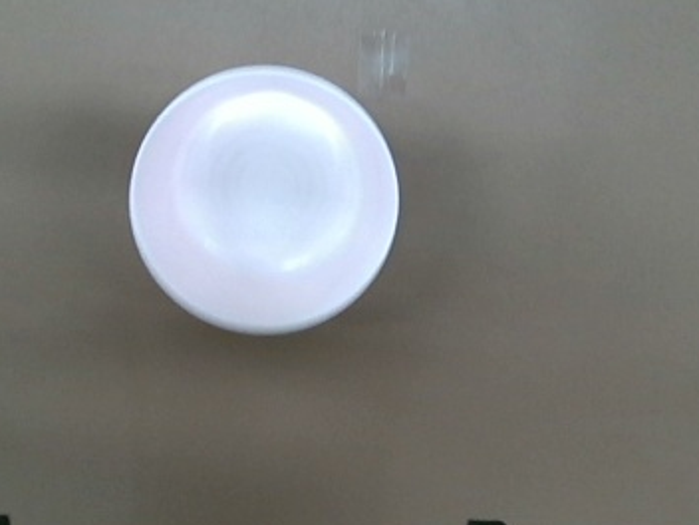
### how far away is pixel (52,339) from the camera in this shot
0.393m or so.

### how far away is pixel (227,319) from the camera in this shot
0.370m or so.

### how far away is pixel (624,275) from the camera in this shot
0.408m or so.

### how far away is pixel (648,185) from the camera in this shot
0.397m or so.

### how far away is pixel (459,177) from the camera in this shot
0.388m or so.

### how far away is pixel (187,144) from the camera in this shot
0.368m or so.

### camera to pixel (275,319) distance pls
I'd say 0.377m.

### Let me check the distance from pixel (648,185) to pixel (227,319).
They're about 0.221m apart.

